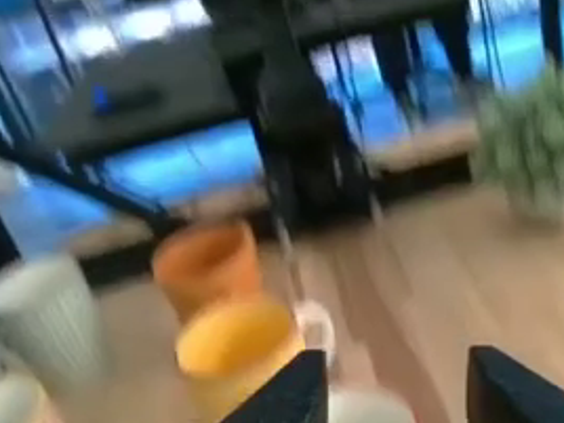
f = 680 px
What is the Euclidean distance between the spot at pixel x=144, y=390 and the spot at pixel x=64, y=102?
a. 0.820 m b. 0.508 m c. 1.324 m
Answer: a. 0.820 m
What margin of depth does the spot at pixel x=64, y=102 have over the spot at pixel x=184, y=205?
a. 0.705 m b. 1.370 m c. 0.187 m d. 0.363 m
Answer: d. 0.363 m
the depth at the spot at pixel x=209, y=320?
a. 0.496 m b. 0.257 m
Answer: a. 0.496 m
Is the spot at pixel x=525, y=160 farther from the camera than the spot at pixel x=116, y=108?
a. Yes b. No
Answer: b. No
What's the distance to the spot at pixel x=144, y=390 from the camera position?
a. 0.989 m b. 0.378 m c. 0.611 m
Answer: c. 0.611 m
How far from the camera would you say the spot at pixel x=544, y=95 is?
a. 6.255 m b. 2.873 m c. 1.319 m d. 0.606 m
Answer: d. 0.606 m
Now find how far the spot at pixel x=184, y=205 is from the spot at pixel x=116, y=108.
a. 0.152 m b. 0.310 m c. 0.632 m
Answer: b. 0.310 m
